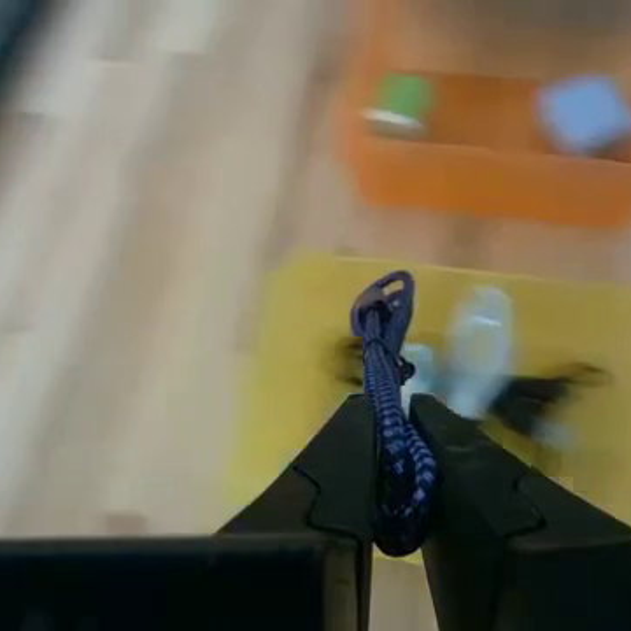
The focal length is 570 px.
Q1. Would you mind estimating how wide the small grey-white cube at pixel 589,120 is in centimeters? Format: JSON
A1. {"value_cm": 4.5}

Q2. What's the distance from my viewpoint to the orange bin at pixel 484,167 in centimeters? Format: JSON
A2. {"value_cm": 29.7}

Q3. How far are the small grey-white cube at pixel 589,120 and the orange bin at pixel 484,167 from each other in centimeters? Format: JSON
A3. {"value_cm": 8.7}

